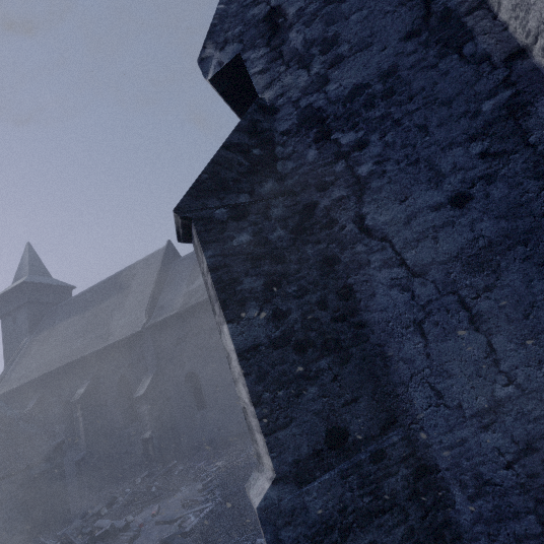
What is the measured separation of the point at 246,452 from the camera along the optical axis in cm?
1389

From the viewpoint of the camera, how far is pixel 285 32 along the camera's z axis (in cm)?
383

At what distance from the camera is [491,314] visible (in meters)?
2.73

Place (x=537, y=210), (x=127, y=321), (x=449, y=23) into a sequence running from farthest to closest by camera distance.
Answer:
(x=127, y=321) > (x=449, y=23) > (x=537, y=210)

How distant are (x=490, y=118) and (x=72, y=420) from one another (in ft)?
78.2

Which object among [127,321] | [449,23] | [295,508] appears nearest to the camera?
[295,508]

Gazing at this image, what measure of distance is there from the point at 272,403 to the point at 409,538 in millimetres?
1459

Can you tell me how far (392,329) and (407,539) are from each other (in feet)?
5.23

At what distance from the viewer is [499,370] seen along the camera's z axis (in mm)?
2672

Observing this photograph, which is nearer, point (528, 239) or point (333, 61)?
point (528, 239)

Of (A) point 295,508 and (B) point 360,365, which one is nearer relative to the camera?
(A) point 295,508

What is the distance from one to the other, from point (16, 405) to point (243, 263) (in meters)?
25.2

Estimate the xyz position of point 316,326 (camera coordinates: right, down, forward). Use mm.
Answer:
(413, 494, 3030)

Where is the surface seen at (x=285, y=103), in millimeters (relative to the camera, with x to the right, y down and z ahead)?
(164, -1986, 3708)

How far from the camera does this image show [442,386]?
2817 millimetres

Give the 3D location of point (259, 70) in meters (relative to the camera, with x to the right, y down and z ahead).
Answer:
(-0.15, -2.49, 3.90)

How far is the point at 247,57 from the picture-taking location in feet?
13.1

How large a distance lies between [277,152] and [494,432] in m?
3.31

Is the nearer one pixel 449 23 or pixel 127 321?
pixel 449 23

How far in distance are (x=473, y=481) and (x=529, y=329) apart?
4.29ft

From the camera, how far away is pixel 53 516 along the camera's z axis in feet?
41.8

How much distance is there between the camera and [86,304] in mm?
23905

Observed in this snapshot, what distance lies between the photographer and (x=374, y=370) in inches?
120
